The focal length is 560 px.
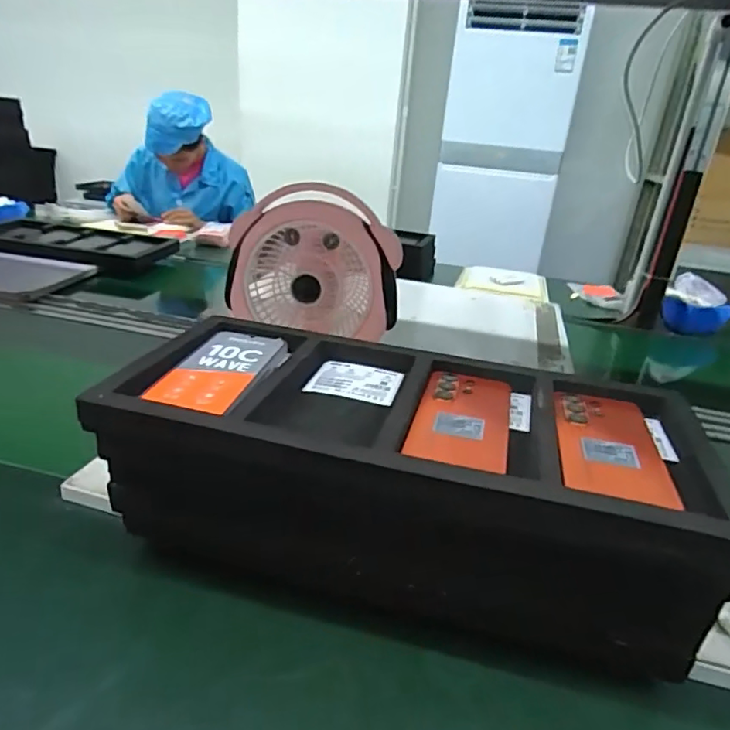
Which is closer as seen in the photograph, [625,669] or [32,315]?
[625,669]

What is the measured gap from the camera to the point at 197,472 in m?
0.45

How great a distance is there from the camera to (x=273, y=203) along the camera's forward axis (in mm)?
799

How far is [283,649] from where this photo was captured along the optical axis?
17.73 inches

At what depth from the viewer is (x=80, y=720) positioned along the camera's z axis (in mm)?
394

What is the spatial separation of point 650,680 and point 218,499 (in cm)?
36.6

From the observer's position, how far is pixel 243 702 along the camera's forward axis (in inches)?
16.31

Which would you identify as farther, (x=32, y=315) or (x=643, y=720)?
(x=32, y=315)

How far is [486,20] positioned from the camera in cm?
209.6

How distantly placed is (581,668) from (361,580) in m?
0.19

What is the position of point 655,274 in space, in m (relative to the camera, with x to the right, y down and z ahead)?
(0.648, -0.203, 1.254)

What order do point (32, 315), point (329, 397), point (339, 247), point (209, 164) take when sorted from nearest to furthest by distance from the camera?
1. point (329, 397)
2. point (339, 247)
3. point (32, 315)
4. point (209, 164)

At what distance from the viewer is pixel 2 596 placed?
49.0 centimetres

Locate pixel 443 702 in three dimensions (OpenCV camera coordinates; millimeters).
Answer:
(59, 255, 420)

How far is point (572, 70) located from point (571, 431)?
6.732 feet

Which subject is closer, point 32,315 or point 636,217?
point 32,315

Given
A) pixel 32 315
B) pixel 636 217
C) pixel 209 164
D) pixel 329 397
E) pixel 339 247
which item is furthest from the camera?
pixel 636 217

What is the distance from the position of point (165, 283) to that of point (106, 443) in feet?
3.27

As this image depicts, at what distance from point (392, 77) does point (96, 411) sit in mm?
1740

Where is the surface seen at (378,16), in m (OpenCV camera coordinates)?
(0.037, -0.974, 1.564)

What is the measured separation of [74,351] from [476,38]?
192.7cm

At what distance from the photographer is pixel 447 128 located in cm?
242.4

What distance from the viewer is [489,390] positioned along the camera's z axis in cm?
53.4
